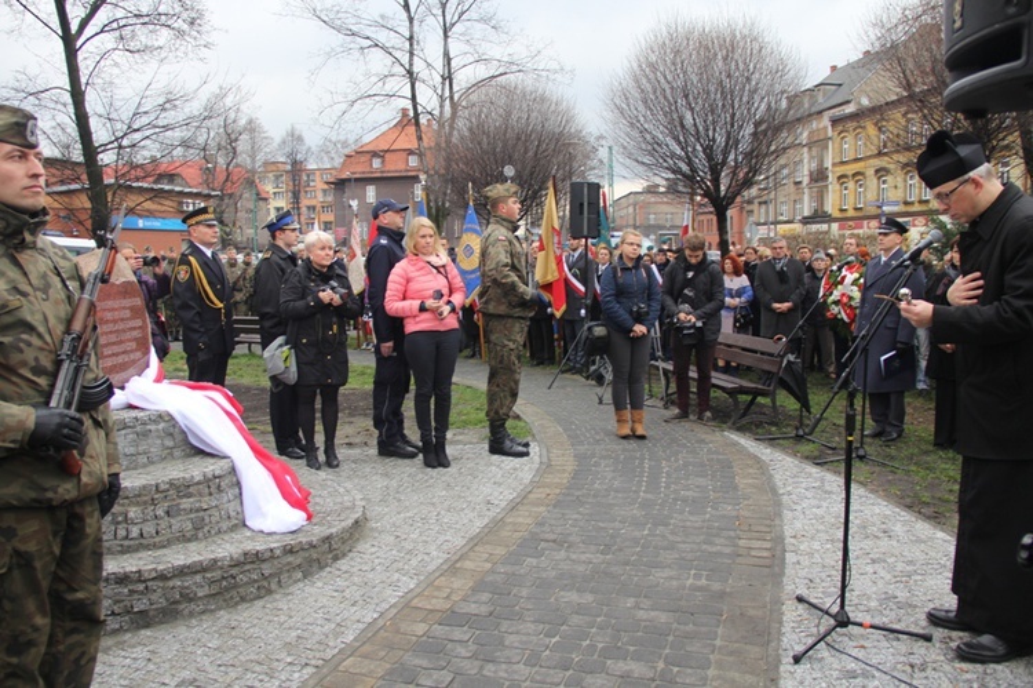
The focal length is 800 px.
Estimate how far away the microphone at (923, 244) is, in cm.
423.4
